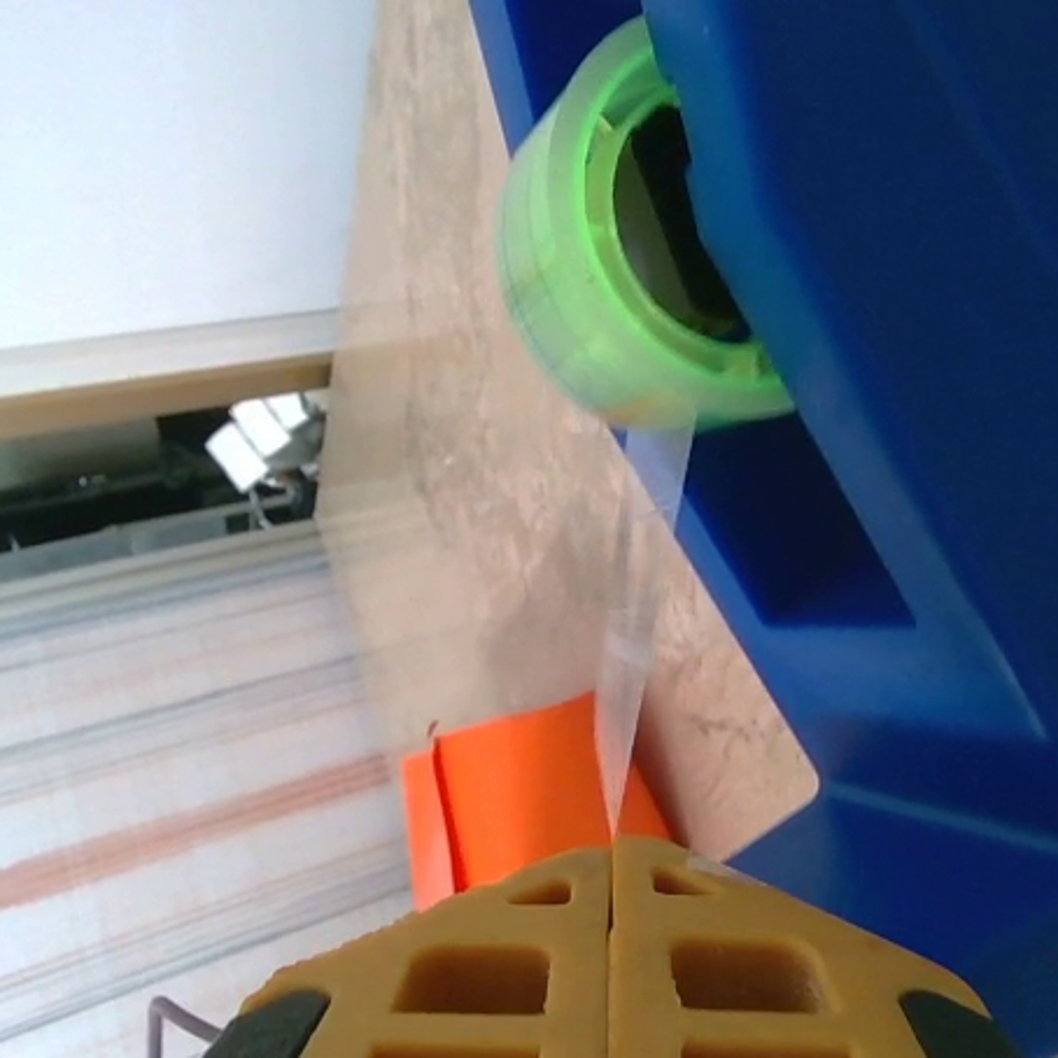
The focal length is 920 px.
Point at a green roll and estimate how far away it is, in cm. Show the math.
Position in the image: (625, 313)
Endpoints: (555, 104), (676, 427)
Apparent span = √((676 - 555)² + (427 - 104)²) = 345 px
True span ≈ 3.4 cm
Depth = focal length · true span / apparent span = 920 · 3.4 / 345 = 9.1 cm
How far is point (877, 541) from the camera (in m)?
0.091
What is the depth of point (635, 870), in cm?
8.3
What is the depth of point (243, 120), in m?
0.488
